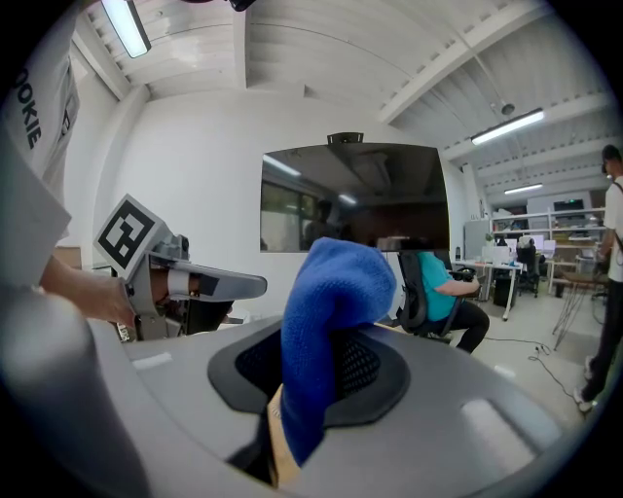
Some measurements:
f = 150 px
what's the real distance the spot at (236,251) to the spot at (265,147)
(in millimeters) 1075
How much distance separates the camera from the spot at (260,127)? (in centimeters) 127.1
